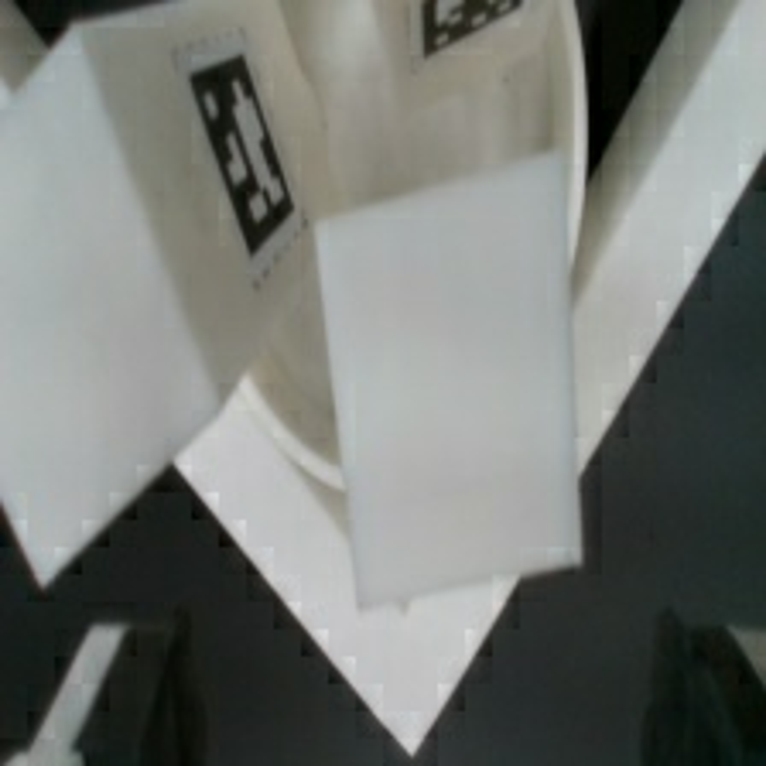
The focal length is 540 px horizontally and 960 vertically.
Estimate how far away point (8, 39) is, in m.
0.14
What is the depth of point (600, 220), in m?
0.15
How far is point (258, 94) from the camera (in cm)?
11.4
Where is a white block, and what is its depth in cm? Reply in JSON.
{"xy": [449, 306], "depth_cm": 7.8}
